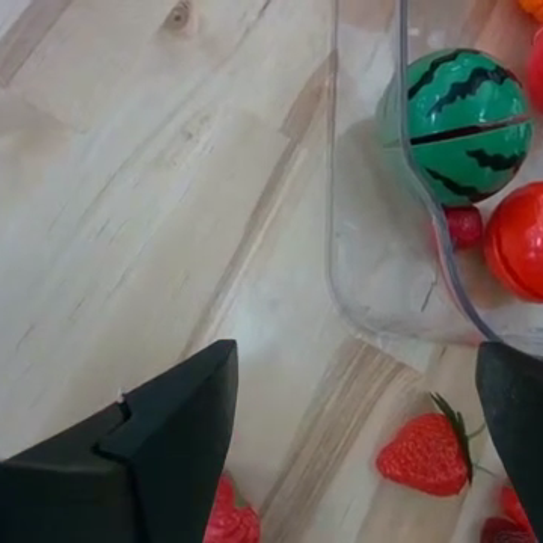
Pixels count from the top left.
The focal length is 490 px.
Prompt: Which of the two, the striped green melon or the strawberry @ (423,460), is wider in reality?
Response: striped green melon

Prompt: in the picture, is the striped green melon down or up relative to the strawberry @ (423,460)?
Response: up

